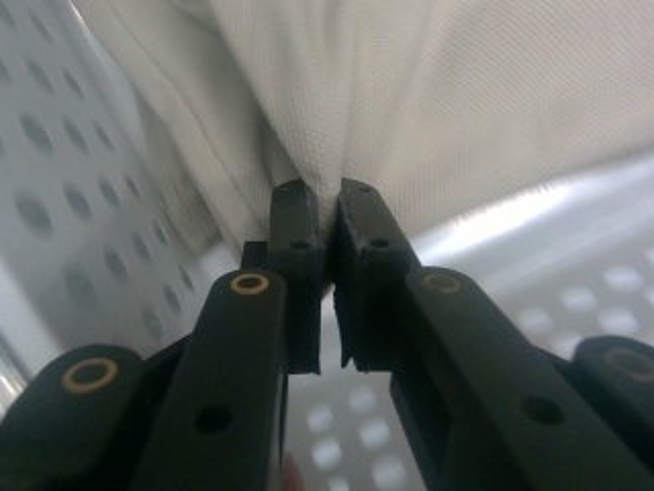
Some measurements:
farther target (the surface at (403, 336), the surface at (413, 162))	The surface at (413, 162).
depth of the cloth at (436, 101)	12.0 centimetres.
depth of the surface at (577, 377)	6.3 centimetres.
extra camera distance the surface at (452, 144) compared to the surface at (362, 203)	3.1 centimetres.
the surface at (442, 21) z-depth	11.2 centimetres.
lens-to-surface at (401, 187) distance	12.6 centimetres.
